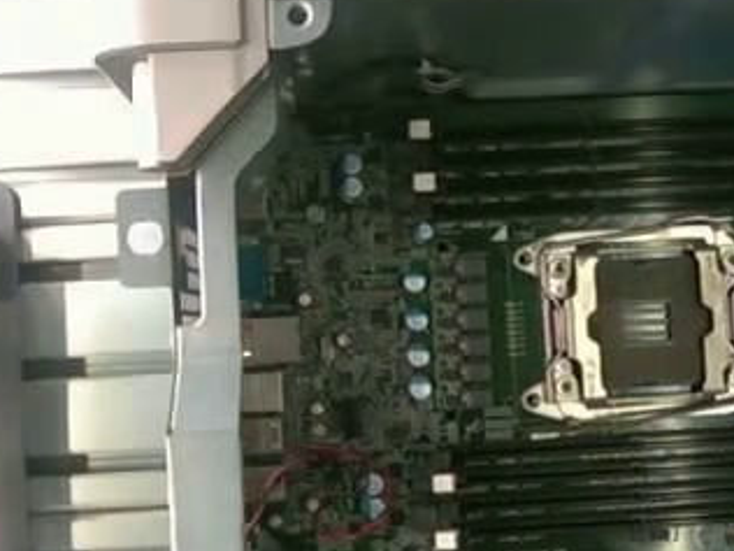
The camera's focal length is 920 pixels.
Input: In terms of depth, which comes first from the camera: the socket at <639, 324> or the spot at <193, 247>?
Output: The spot at <193, 247> is closer.
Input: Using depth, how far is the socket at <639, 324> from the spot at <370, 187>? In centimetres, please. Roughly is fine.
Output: Approximately 12 centimetres.
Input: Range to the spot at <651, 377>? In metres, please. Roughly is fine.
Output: The depth is 0.36 metres.
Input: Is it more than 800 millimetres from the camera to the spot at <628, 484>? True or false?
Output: False
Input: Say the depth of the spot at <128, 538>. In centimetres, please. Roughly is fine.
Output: 37 centimetres.
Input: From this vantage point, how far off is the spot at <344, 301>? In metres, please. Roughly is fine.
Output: I'd say 0.36 metres.
